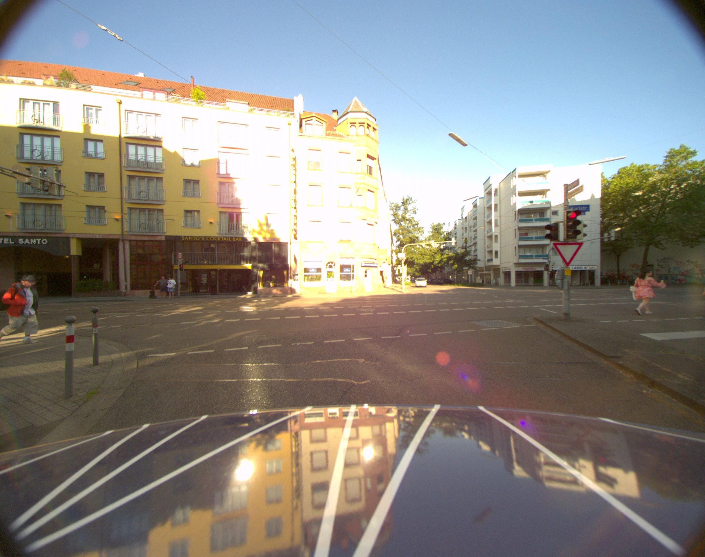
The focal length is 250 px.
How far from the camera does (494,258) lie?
4393 centimetres

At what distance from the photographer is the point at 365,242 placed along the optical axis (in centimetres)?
2556

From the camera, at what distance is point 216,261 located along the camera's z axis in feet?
73.7

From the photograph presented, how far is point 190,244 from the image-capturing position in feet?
73.3

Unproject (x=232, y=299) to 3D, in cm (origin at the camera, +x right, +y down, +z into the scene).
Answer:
(-1006, 147, 2046)

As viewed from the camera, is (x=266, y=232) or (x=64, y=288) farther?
(x=64, y=288)

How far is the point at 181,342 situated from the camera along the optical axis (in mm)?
6503

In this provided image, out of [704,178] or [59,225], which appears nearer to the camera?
[59,225]

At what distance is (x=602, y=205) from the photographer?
4082cm

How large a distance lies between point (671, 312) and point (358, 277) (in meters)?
20.1

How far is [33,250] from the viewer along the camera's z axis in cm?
2301

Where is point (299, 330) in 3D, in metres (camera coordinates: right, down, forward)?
(-1.68, 1.51, 7.63)

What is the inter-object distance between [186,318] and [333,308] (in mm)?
6293

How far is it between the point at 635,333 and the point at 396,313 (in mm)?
6881

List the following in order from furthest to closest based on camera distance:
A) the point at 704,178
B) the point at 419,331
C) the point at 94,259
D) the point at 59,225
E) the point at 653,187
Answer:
the point at 653,187, the point at 704,178, the point at 94,259, the point at 59,225, the point at 419,331

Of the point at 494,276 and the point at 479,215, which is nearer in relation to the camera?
the point at 494,276

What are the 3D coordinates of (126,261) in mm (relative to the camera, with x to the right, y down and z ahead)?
(-19239, -1670, 20993)

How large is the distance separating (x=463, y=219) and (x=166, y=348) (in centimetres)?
7109

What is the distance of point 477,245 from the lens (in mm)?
55896

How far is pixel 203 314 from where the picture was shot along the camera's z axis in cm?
1099

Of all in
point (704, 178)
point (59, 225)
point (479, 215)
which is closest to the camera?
point (59, 225)

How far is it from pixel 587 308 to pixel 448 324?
864 centimetres

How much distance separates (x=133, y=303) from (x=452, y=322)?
20.6 meters
